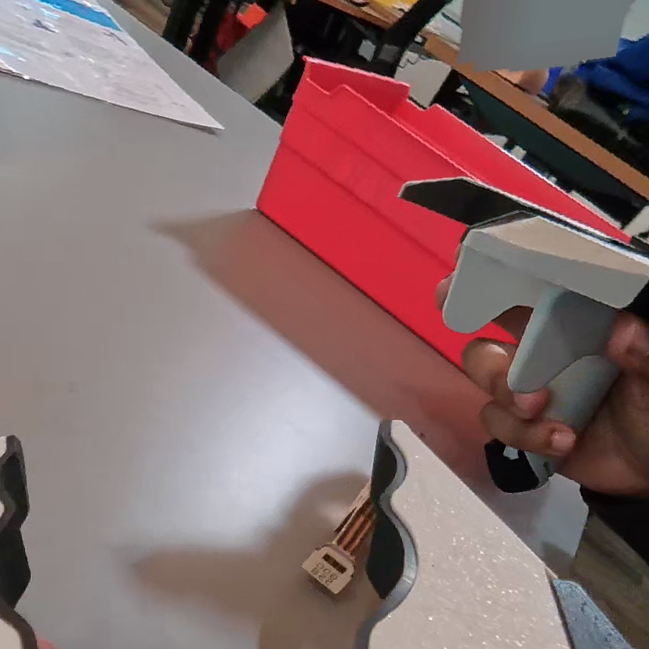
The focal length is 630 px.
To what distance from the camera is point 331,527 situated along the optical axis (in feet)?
0.87

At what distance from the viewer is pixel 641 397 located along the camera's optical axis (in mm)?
301

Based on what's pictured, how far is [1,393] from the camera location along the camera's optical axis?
225mm

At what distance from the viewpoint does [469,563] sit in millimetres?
93

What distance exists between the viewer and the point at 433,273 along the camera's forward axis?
48.3cm

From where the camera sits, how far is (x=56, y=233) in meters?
0.35

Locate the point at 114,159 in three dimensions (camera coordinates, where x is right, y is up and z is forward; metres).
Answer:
(-0.151, 0.112, 0.469)

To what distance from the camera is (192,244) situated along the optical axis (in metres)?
0.43

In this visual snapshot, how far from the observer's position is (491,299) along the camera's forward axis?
320mm

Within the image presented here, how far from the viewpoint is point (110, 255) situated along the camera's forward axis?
1.170ft

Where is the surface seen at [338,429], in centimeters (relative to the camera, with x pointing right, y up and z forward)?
(0.6, -5.6, 33.7)
